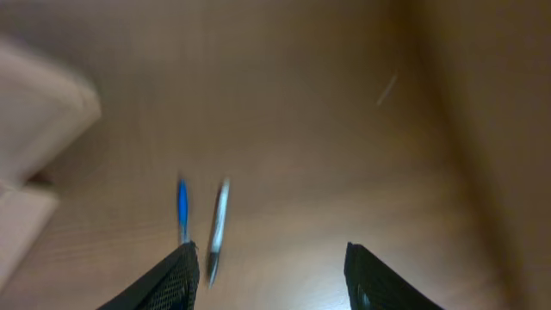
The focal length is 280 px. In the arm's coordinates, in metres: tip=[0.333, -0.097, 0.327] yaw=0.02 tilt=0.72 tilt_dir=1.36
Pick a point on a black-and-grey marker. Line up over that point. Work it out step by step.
Black-and-grey marker: at (225, 189)
Going straight down, the gripper lands at: (228, 237)
Offset right in the image ~ -0.009 m
Offset up in the image ~ 0.068 m
Image right, in the arm's axes = (cos(yaw), sin(yaw)) = (cos(0.02), sin(0.02)) = (1.000, 0.020)
Image up, in the arm's axes = (-sin(yaw), cos(yaw)) = (-0.020, 1.000)
Move = offset right * image right + offset up * image up = -0.009 * (1.000, 0.020) + 0.068 * (-0.020, 1.000) = (-0.010, 0.068) m
New position = tip + move = (0.333, -0.097) + (-0.010, 0.068) = (0.323, -0.029) m
Distance to move = sqrt((-0.010)**2 + 0.068**2) = 0.069 m
Lined up to begin with (within 0.02 m)? 0.069 >= 0.02, so no
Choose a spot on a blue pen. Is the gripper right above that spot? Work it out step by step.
Blue pen: at (182, 190)
Going straight down, the gripper lands at: (228, 237)
Offset right in the image ~ -0.070 m
Offset up in the image ~ 0.064 m
Image right, in the arm's axes = (cos(yaw), sin(yaw)) = (cos(0.02), sin(0.02)) = (1.000, 0.020)
Image up, in the arm's axes = (-sin(yaw), cos(yaw)) = (-0.020, 1.000)
Move = offset right * image right + offset up * image up = -0.070 * (1.000, 0.020) + 0.064 * (-0.020, 1.000) = (-0.071, 0.063) m
New position = tip + move = (0.333, -0.097) + (-0.071, 0.063) = (0.262, -0.034) m
Distance to move = sqrt((-0.071)**2 + 0.063**2) = 0.095 m
Lined up (within 0.02 m)? 0.095 >= 0.02, so no
